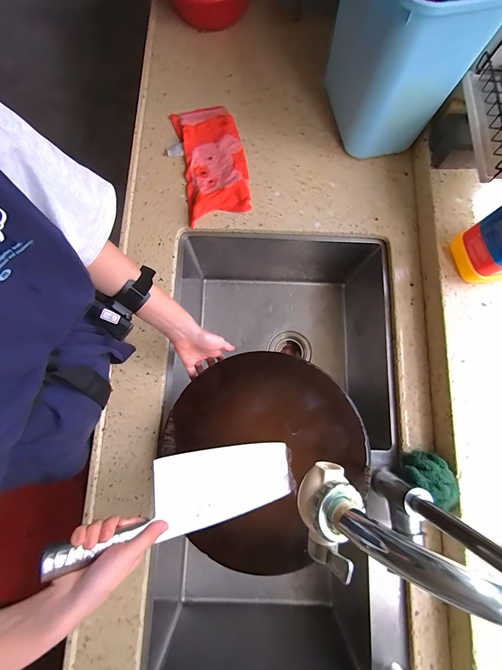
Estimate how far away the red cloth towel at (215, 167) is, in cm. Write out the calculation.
Edge pixels: (206, 108), (225, 211)
True size ≈ 21.8 cm
Size in pixels = √((225 - 206)² + (211 - 108)²) = 105 px
Focal length ≈ 300 px
Distance = focal length × true size / size in pixels = 300 × 21.8 / 105 = 62.3 cm
